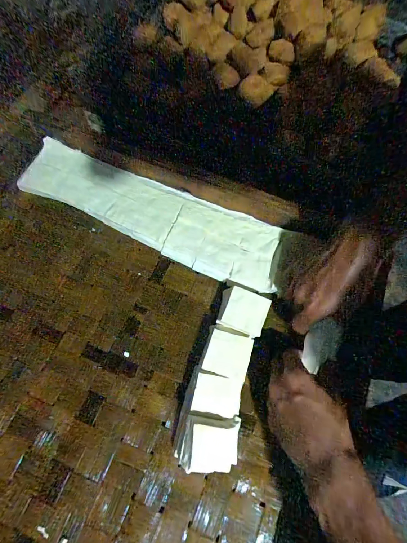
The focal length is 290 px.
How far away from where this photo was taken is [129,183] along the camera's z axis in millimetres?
463

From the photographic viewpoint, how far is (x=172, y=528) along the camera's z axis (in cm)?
31.8

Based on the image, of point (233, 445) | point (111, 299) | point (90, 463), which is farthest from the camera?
point (111, 299)

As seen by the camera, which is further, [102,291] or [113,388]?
[102,291]

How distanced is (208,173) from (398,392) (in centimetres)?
35.6

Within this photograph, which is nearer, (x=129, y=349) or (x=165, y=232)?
(x=129, y=349)

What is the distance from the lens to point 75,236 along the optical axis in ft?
1.453

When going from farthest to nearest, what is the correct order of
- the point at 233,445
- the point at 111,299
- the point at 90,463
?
the point at 111,299, the point at 90,463, the point at 233,445

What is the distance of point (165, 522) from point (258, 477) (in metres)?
0.115

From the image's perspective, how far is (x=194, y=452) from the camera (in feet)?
0.972

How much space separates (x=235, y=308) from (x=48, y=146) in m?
0.417

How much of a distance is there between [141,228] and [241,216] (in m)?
0.154

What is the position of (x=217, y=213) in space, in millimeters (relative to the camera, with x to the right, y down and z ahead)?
(22, -88, 440)

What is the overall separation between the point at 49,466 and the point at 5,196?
392mm

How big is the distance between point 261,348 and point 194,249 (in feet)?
0.546

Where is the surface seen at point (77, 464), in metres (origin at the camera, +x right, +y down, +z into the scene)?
(-0.149, 0.228, 0.338)

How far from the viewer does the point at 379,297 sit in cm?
32.0

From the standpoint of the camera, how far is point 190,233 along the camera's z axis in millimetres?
427

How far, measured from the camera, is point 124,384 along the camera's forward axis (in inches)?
14.38

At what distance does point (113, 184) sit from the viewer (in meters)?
0.461

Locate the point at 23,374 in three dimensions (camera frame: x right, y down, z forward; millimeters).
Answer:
(-233, 133, 371)

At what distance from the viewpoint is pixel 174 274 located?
42.2 centimetres

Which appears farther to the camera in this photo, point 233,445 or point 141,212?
point 141,212
